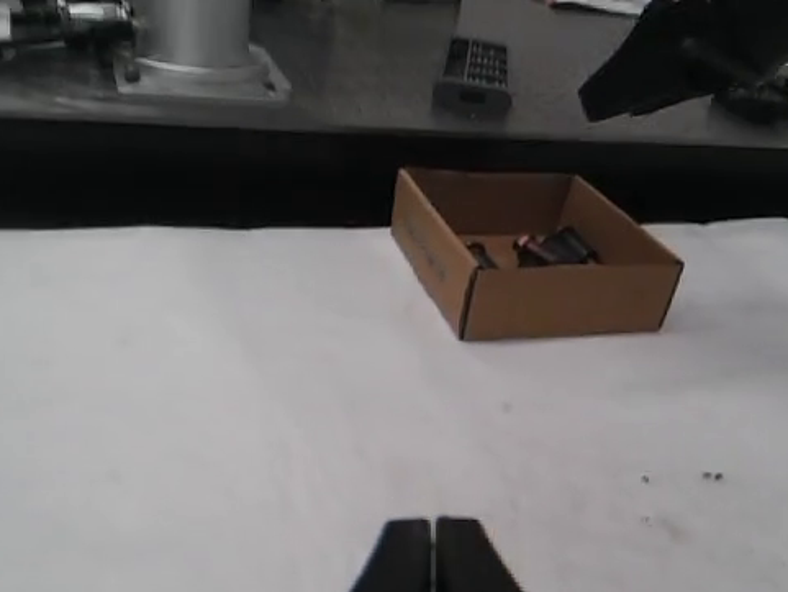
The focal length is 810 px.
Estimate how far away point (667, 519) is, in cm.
38.6
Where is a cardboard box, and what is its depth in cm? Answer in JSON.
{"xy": [497, 315], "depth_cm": 49.4}
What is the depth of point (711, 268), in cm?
64.8
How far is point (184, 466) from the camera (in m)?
0.369
